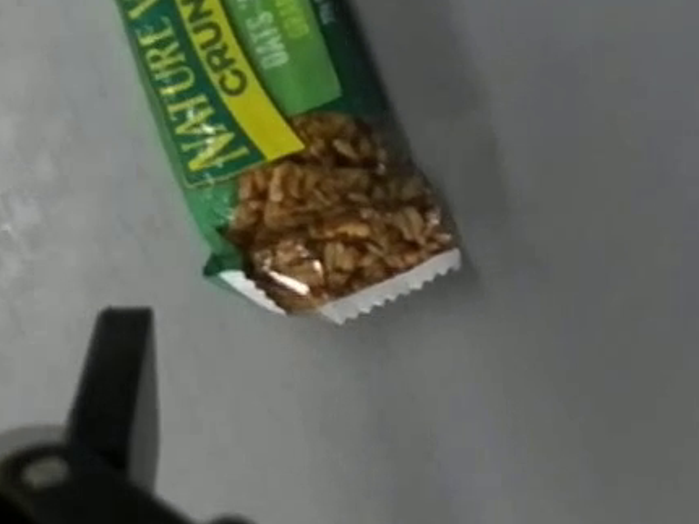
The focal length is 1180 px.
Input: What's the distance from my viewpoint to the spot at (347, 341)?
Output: 10.8 in.
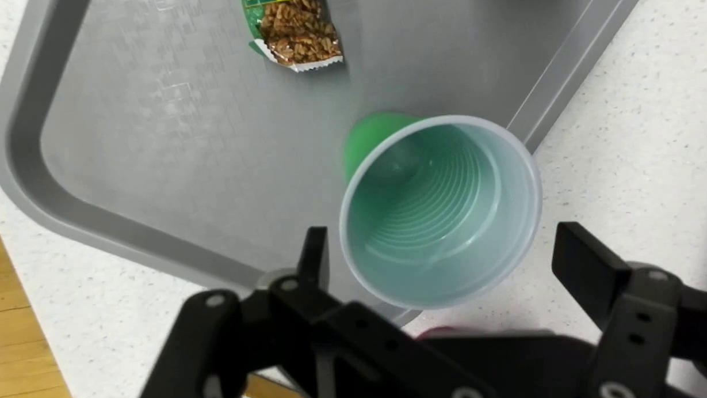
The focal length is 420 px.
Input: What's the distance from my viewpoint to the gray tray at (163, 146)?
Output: 10.6 in.
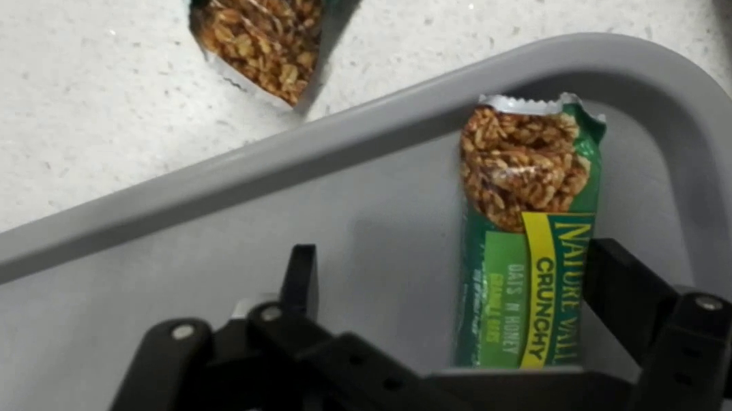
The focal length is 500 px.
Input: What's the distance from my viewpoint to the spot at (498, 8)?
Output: 6.7 in.
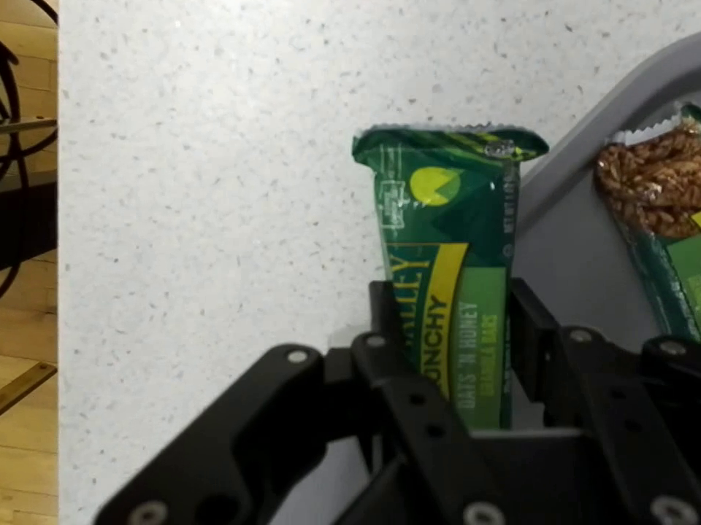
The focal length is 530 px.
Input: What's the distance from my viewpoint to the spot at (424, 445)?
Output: 3.3 in.
